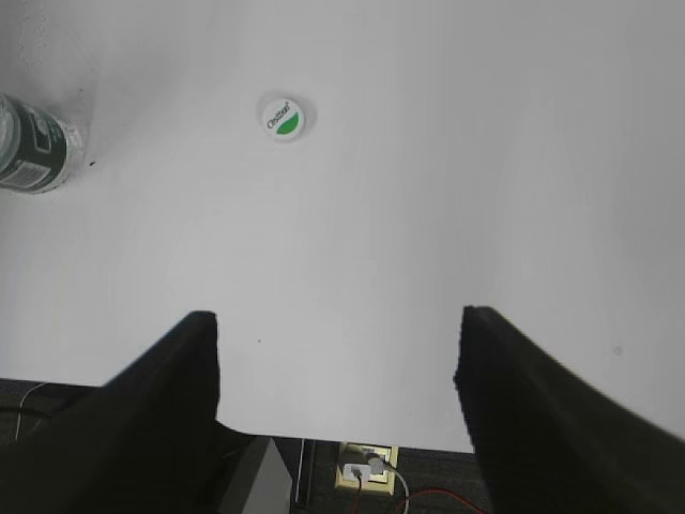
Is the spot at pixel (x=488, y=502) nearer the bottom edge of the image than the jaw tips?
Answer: yes
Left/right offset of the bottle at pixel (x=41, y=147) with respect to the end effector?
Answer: 18.0 cm left
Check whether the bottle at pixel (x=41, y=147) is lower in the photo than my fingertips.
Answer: no
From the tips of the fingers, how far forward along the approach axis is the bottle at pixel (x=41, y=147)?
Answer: 22.6 cm
